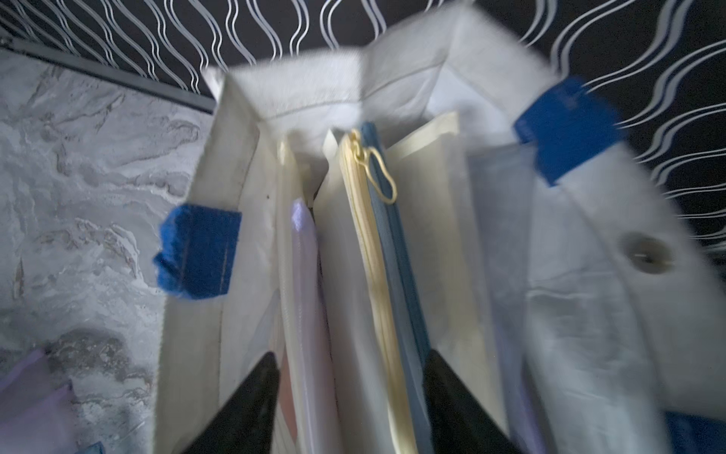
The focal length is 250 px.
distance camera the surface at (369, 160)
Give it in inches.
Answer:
about 5.3 in
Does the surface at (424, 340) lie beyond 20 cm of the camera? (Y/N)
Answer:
N
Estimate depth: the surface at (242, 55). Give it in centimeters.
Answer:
about 32.6 cm
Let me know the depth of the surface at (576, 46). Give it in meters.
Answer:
about 0.199 m
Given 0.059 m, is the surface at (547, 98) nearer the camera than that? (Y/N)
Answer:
N
